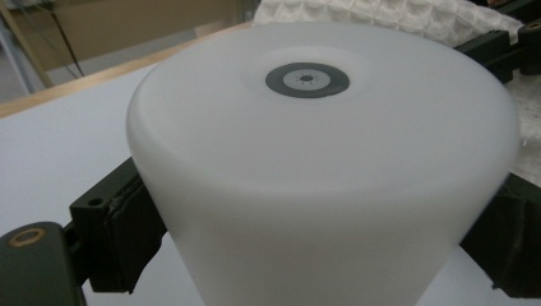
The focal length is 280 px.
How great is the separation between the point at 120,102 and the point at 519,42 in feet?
1.088

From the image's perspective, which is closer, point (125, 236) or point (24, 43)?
point (125, 236)

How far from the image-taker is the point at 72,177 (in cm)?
21.9

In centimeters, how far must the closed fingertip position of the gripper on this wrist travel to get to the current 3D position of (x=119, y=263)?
6.8

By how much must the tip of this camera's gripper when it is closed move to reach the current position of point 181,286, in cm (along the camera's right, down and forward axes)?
(-5.8, 6.6, 3.7)

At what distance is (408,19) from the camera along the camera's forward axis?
0.411ft

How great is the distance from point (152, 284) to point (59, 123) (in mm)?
224

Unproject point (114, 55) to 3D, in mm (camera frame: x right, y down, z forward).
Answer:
(-836, -523, 1471)

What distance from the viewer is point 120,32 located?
4.613 ft

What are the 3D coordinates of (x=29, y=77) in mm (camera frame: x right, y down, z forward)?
(-1149, -364, 1313)

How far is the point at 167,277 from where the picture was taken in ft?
0.510

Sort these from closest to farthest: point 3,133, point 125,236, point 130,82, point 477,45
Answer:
point 125,236, point 477,45, point 3,133, point 130,82

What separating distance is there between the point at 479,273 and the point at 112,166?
0.260 metres

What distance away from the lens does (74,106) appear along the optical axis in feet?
1.005

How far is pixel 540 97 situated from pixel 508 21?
0.123 ft

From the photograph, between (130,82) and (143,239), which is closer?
(143,239)

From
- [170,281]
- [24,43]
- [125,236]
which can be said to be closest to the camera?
[125,236]

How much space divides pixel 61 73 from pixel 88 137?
1460 mm

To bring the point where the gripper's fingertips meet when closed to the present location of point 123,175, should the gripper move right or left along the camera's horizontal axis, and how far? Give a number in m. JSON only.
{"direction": "left", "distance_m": 0.050}

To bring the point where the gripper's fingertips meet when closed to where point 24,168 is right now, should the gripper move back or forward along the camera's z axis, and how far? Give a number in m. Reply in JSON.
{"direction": "forward", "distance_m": 0.116}

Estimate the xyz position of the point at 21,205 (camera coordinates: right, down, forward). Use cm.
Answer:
(-18.1, 3.8, 20.0)

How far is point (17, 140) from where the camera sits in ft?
0.856

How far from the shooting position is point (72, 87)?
37.2 centimetres

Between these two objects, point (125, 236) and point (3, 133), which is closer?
point (125, 236)

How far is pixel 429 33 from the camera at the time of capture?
0.126 metres

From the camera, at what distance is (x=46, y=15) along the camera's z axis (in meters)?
1.179

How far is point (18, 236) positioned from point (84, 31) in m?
1.595
